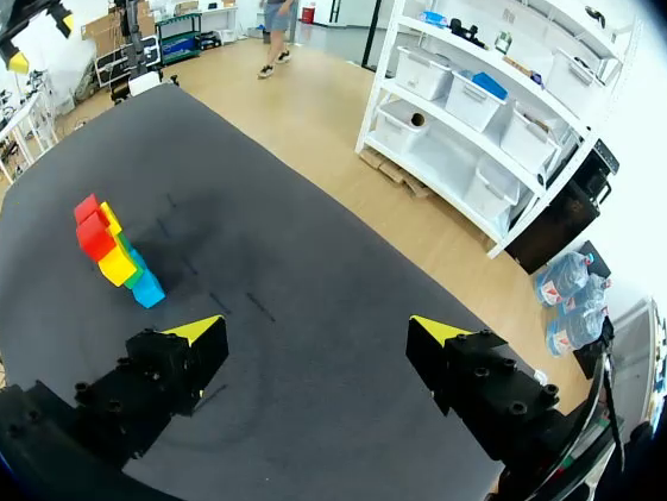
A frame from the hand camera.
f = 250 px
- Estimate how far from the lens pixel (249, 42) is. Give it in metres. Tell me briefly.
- The depth of pixel (249, 42) is 2.678m.
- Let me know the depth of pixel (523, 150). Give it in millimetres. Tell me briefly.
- From the lens, pixel (523, 150) is about 866mm away.
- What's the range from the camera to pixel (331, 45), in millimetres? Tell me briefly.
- Relative to the camera, pixel (331, 45) sits at a depth of 2611mm.
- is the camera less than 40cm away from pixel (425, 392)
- yep
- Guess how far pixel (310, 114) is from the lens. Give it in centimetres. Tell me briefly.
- In this image, the depth of pixel (310, 114) is roughly 173.6cm.
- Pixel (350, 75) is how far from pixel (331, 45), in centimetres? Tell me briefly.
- The segment joining pixel (331, 45) and pixel (350, 75) has a length of 91.9cm.
